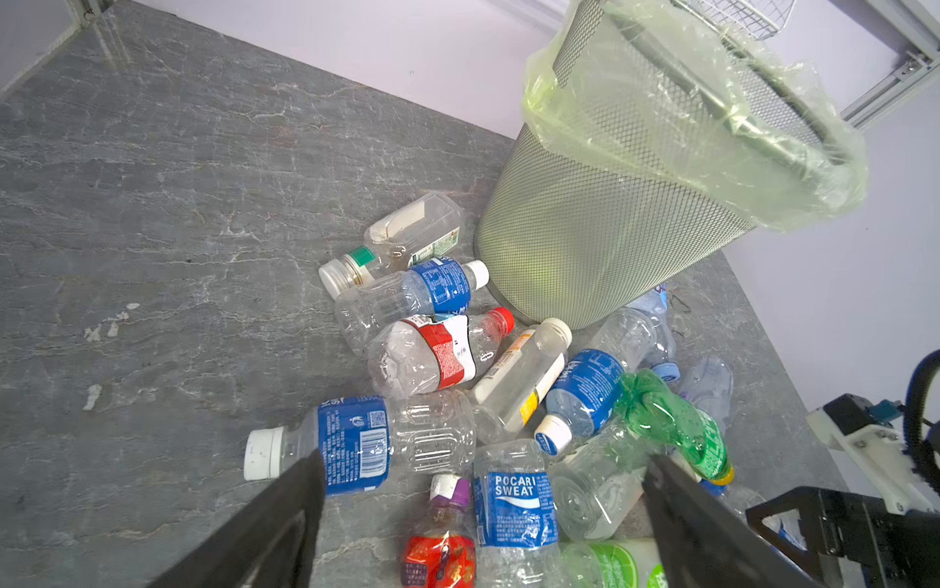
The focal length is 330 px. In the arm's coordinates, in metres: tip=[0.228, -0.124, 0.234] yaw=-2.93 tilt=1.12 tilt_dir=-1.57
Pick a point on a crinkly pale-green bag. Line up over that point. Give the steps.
Crinkly pale-green bag: at (636, 117)
Where the gripper would land: (359, 517)
Offset right in the image: about 0.102 m
Offset up in the image: about 0.196 m
Image right, in the arm's axes = (cos(yaw), sin(yaw)) = (cos(-2.93), sin(-2.93)) = (-0.978, -0.210)
Image up, in the arm's axes = (-sin(yaw), cos(yaw)) = (0.210, -0.978)
Move = offset right * image right + offset up * image up = 0.102 * (-0.978, -0.210) + 0.196 * (0.210, -0.978) = (-0.059, -0.213) m
Goal = tip + move = (0.228, -0.124) + (-0.059, -0.213) = (0.169, -0.337) m
Length of the move = sqrt((-0.059)^2 + (-0.213)^2) = 0.221 m
Lined up before the move (within 0.02 m)? 0.221 >= 0.02, so no
